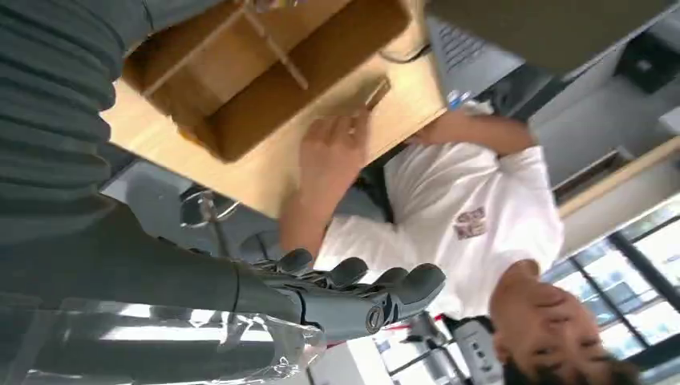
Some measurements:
Please tell me the depth of point (x=491, y=243) as seen from the camera. 71.3 cm
Relative to the camera, is point (x=362, y=248) farther off than point (x=414, y=151)? No
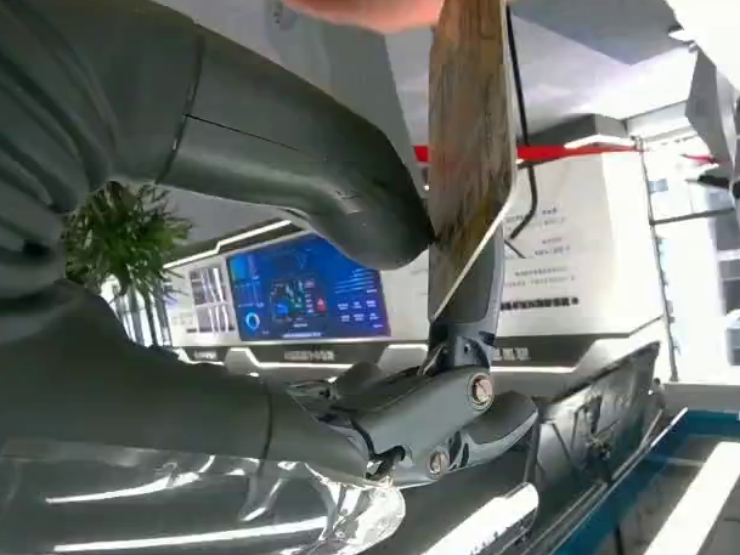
Please tell me the depth of point (x=724, y=134) as seen from the camera. 289.5 cm
Relative to the camera, is point (x=673, y=34) farther off than point (x=524, y=244)? No
